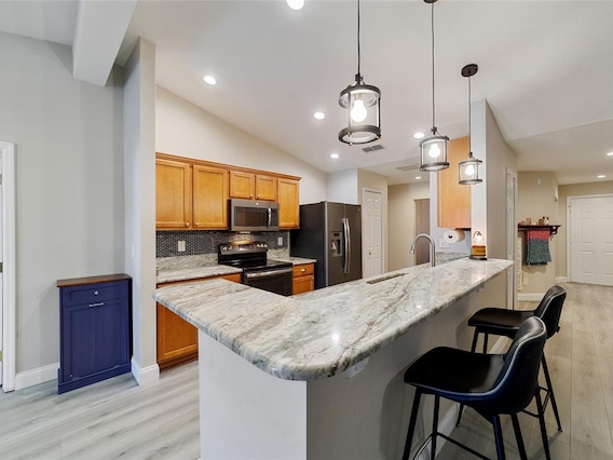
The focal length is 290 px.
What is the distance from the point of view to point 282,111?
3.63m

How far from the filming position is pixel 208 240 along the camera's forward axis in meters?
3.83

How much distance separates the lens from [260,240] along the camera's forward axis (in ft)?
14.5

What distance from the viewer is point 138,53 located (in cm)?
256

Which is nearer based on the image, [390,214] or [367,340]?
[367,340]

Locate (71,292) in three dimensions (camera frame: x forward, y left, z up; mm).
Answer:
(2419, 1976, -524)

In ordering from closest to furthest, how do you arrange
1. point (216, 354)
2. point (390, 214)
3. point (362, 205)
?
point (216, 354) < point (362, 205) < point (390, 214)

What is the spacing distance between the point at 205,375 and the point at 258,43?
8.67 feet

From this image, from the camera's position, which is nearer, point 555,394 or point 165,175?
point 555,394

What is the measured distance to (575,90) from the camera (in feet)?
9.08

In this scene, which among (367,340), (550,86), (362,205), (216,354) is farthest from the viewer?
(362,205)

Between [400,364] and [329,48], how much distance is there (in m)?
2.54

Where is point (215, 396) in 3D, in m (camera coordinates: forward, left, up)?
(1.29, 0.41, -0.75)

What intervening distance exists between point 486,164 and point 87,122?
402 cm

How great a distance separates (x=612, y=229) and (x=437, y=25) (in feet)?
23.8

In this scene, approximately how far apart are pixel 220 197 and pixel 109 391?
223 cm

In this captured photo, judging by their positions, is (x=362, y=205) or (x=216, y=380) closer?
(x=216, y=380)

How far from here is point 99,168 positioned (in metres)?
2.83

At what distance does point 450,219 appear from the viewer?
3.69 meters

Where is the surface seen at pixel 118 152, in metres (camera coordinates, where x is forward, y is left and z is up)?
(2.93, 1.92, 0.79)

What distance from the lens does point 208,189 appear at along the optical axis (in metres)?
3.53

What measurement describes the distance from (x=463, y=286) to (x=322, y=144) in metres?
3.38

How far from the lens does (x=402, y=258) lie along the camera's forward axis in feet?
22.6
